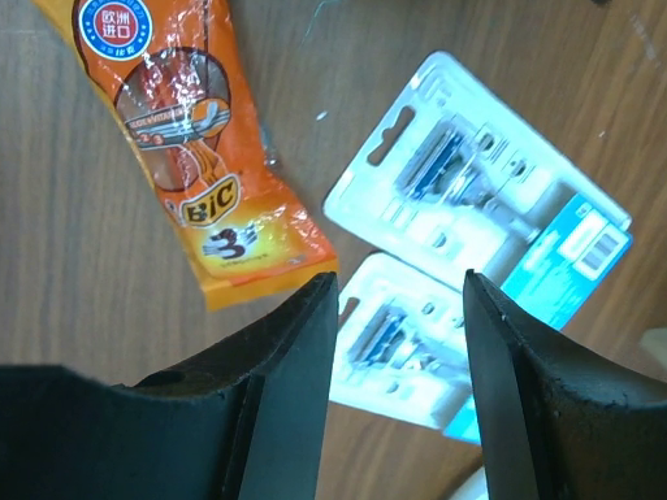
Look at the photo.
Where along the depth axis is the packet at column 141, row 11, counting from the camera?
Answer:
183 millimeters
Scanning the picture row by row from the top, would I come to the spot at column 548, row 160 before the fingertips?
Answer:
Yes
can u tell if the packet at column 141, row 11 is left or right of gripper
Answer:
Left
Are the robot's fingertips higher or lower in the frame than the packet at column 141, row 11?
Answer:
Lower
